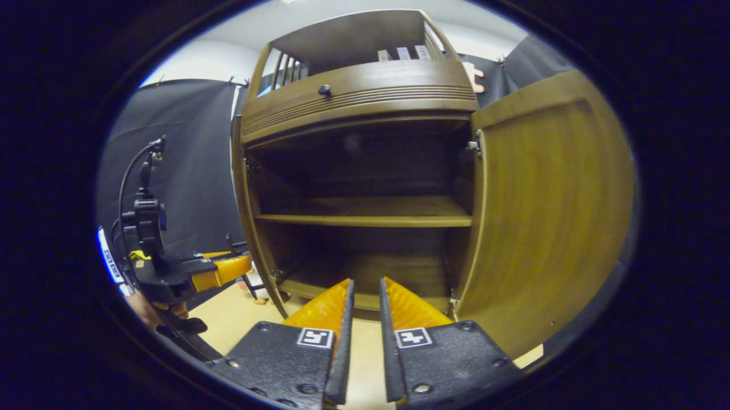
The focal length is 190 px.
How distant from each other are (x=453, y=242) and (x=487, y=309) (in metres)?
0.30

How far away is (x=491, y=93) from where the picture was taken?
0.62 metres

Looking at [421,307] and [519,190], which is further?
[519,190]

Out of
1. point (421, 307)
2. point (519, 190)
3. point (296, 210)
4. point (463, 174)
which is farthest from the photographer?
point (296, 210)

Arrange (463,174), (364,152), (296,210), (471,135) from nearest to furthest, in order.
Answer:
(471,135) → (463,174) → (296,210) → (364,152)

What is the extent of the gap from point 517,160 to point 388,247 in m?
0.62

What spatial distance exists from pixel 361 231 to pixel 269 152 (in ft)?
1.54

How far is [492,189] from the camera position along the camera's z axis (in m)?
0.22

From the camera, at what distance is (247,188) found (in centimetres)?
40.1

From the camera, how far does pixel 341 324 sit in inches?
3.13

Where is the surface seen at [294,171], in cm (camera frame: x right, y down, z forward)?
(-25.3, -15.1, 59.8)

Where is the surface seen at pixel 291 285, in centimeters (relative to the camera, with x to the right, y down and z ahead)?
(-24.2, 27.8, 50.9)

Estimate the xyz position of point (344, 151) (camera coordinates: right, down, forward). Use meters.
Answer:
(-0.073, -0.223, 0.592)

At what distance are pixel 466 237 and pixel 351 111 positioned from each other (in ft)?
1.20

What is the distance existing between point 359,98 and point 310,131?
0.12 m

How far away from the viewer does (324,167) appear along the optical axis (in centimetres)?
62.3

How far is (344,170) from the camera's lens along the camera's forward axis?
61.1 centimetres

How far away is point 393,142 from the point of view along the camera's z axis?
1.789 feet

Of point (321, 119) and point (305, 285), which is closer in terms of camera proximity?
point (321, 119)

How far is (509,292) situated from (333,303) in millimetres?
225

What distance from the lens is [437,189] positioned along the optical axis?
1.813 ft

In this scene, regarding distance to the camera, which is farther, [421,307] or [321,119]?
[321,119]

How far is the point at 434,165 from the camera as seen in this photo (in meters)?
0.54
